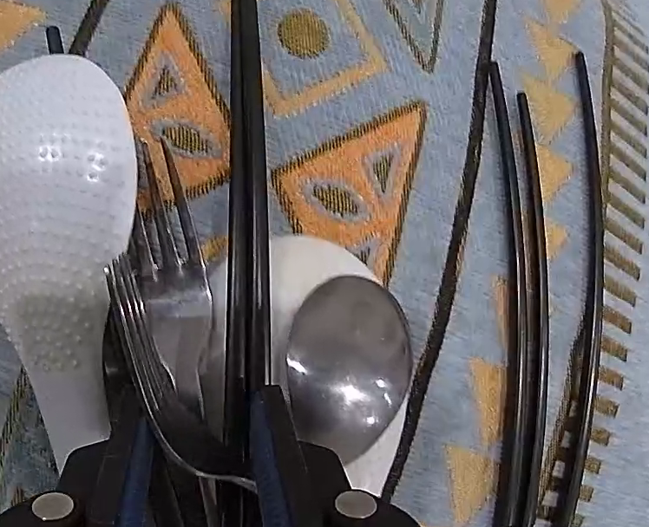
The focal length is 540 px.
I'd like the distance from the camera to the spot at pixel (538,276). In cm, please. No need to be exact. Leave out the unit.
17
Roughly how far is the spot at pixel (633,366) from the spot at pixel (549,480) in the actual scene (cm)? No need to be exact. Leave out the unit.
6
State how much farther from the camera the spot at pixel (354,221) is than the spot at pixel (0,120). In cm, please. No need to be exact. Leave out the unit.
4
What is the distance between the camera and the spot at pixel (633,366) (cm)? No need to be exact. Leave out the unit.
18
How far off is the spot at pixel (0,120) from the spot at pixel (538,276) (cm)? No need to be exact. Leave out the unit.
17
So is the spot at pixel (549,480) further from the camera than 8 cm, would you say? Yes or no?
yes
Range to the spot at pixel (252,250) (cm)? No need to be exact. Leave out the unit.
14
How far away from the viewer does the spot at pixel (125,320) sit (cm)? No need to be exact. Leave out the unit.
12
